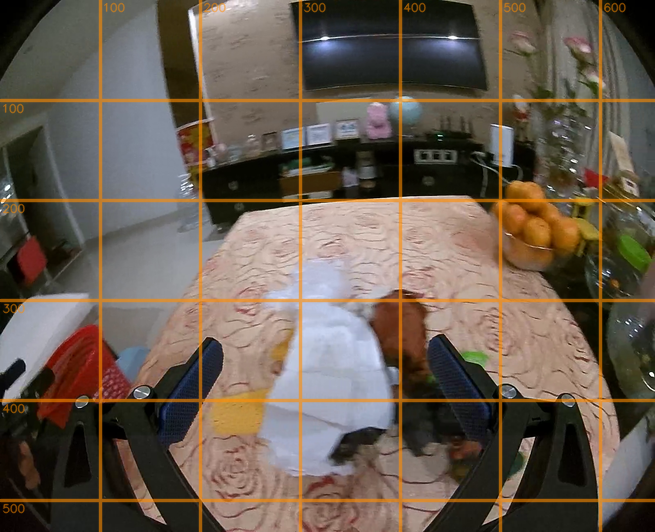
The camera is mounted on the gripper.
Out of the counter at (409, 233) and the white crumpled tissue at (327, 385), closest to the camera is the white crumpled tissue.
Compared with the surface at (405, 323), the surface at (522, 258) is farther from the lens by 9 centimeters.
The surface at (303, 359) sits 21 centimeters from the camera.
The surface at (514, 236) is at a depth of 31 centimeters.
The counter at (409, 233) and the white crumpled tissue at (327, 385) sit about 38 centimeters from each other.
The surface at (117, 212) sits 204 centimeters from the camera.
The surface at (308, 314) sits 25 centimeters from the camera.
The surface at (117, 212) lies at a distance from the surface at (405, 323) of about 306 centimeters.
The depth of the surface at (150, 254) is 157 centimeters.
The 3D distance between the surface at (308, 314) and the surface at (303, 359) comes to 5 centimeters.
